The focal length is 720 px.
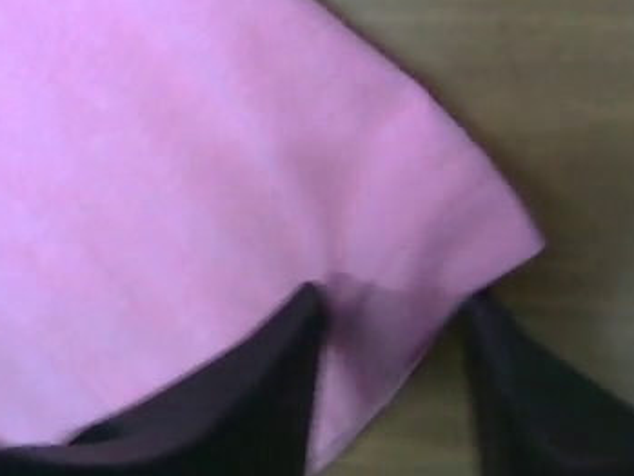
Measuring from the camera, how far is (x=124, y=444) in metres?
0.073

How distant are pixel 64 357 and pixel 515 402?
0.131 metres

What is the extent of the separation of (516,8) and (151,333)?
10.9cm

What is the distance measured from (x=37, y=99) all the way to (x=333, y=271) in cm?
7.4

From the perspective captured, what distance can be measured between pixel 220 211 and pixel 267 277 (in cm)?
1.8

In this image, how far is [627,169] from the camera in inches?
5.22

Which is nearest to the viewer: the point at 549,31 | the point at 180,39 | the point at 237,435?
the point at 237,435

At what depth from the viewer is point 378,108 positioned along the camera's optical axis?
140 mm

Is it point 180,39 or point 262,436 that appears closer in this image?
point 262,436

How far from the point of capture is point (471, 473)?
165mm

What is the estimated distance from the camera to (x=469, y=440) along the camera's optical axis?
0.162 metres

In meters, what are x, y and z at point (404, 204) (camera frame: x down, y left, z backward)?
(-0.007, -0.018, -0.143)

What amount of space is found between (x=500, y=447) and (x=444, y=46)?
7.8cm

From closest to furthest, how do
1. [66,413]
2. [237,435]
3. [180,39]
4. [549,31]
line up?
1. [237,435]
2. [549,31]
3. [180,39]
4. [66,413]

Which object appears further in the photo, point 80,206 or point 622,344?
point 80,206

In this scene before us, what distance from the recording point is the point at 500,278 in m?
0.143

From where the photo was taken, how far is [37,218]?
17.3cm

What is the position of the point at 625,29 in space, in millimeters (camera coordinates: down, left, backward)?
(-38, -57, -125)

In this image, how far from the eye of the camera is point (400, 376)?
157 mm

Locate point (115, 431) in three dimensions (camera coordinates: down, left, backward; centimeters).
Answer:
(2.1, 2.1, -8.1)

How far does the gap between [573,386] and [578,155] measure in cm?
6.0

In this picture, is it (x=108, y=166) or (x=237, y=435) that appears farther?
(x=108, y=166)

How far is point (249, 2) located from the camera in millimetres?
142
